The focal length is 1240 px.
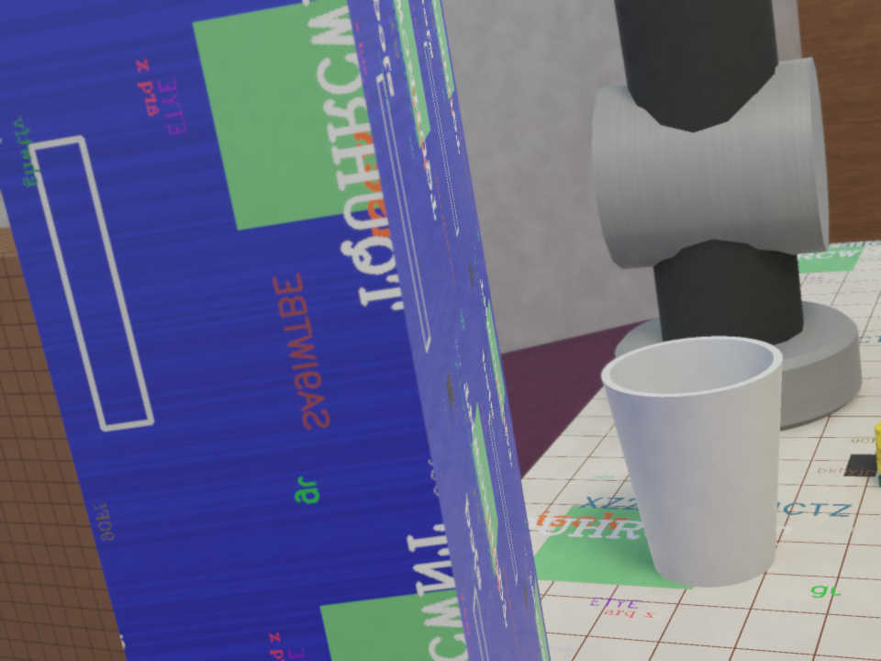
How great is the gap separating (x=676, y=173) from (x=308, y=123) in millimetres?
417

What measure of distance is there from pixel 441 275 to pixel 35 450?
1.12m

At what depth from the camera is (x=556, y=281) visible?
125.29 inches

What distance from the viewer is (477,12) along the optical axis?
9.785 ft

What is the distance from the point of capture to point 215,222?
18.4 centimetres

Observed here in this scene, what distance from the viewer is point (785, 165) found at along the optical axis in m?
0.56

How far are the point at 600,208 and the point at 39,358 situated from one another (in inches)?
31.82

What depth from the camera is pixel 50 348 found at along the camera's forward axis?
0.19 metres

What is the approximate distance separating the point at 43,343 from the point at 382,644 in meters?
0.07

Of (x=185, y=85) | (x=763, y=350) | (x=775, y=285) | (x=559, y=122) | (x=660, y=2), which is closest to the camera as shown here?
(x=185, y=85)

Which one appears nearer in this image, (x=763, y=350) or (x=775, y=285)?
(x=763, y=350)

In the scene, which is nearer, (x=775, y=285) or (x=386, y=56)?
(x=386, y=56)

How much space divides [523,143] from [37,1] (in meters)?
2.94

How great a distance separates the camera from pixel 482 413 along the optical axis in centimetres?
29.3

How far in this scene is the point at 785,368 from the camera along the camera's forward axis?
1.898 feet

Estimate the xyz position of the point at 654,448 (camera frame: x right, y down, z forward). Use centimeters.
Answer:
(7.7, 4.2, 44.4)

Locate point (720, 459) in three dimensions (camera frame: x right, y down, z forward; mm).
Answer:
(99, 46, 438)

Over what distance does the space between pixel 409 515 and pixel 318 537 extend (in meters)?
0.01

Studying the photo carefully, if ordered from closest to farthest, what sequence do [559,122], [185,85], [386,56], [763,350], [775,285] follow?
1. [185,85]
2. [386,56]
3. [763,350]
4. [775,285]
5. [559,122]

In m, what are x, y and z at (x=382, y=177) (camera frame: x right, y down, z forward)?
(-0.009, -0.023, 0.184)

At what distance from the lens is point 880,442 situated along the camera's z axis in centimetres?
50.5

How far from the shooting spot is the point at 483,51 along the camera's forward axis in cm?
300.7

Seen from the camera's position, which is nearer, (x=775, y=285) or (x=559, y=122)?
(x=775, y=285)
